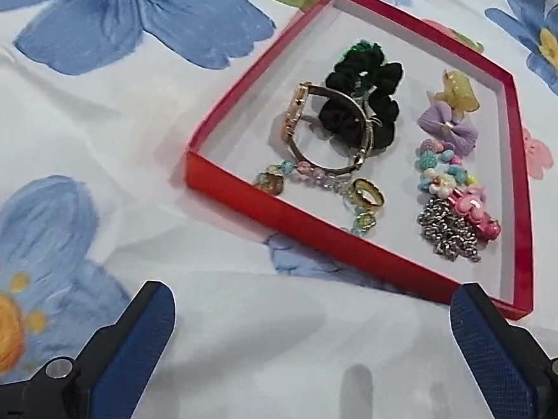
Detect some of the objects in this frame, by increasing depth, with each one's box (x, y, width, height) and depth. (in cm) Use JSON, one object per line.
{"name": "gold ring", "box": [346, 178, 39, 35], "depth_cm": 24.0}
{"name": "gold ring", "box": [280, 82, 93, 94], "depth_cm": 24.3}
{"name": "black scrunchie", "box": [318, 42, 85, 107], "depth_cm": 28.3}
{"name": "purple bow hair clip", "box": [417, 102, 61, 55], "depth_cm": 29.7}
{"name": "yellow hair clip", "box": [434, 70, 46, 51], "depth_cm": 31.3}

